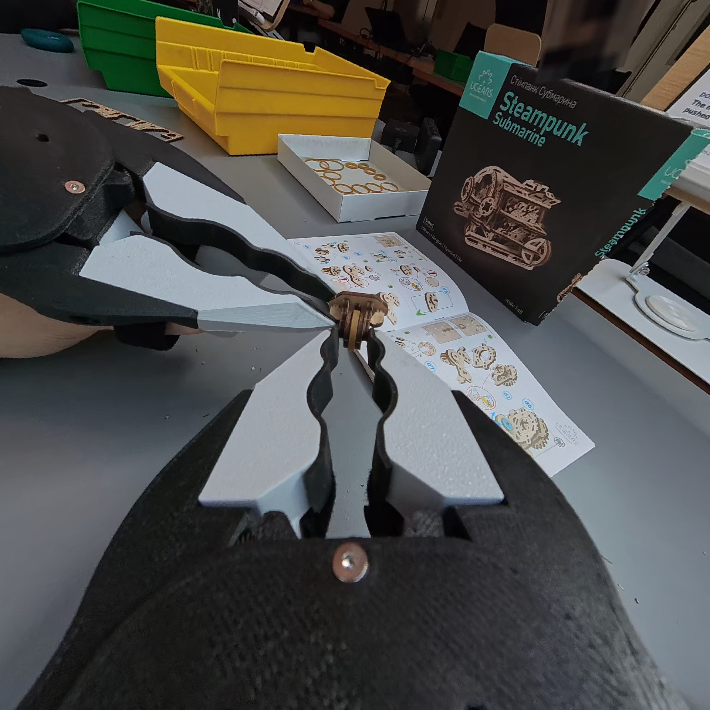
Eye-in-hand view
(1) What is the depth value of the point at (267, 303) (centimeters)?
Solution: 13.4
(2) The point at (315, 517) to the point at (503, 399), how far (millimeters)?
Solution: 170
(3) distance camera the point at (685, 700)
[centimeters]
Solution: 14.4
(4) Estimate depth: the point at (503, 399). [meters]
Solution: 0.240
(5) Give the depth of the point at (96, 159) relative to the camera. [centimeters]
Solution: 12.0
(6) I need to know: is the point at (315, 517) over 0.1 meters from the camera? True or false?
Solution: True.
